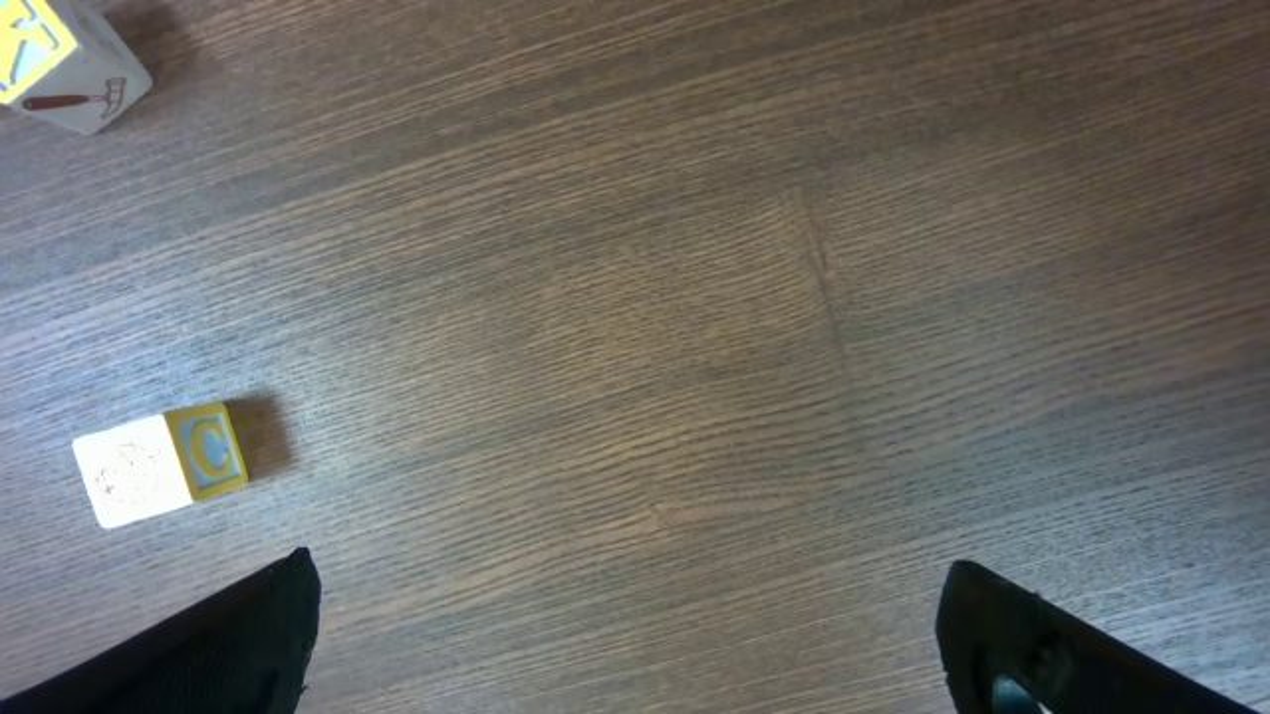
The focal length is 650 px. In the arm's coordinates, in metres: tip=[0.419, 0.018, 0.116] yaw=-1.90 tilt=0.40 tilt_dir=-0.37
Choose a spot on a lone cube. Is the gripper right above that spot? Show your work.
Lone cube: pixel (161, 461)
Spot straight below the gripper: (622, 446)
Error right in the picture ≈ -0.140 m
Error up in the picture ≈ -0.001 m
Picture right, in the arm's axes = (cos(yaw), sin(yaw)) = (cos(-1.90), sin(-1.90)) = (-0.323, -0.946)
Picture up, in the arm's axes = (-sin(yaw), cos(yaw)) = (0.946, -0.323)
Move = error right × picture right + error up × picture up = -0.140 × (-0.323, -0.946) + (-0.001) × (0.946, -0.323) = (0.044, 0.133) m
Goal = tip + move = (0.419, 0.018) + (0.044, 0.133) = (0.463, 0.151) m
Distance to move = √(0.044² + 0.133²) = 0.140 m
Lined up (within 0.02 m)? 0.140 ≥ 0.02, so no
